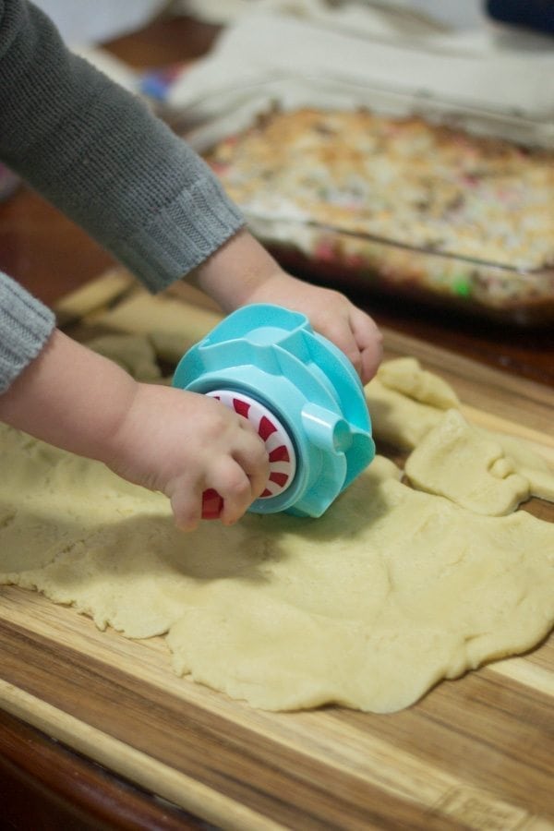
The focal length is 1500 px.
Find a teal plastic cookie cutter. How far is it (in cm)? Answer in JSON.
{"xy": [285, 404], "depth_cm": 65.6}
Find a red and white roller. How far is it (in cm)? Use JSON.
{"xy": [268, 437], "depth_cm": 66.0}
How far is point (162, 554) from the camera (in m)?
0.69
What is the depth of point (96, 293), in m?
0.90
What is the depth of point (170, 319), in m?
0.87
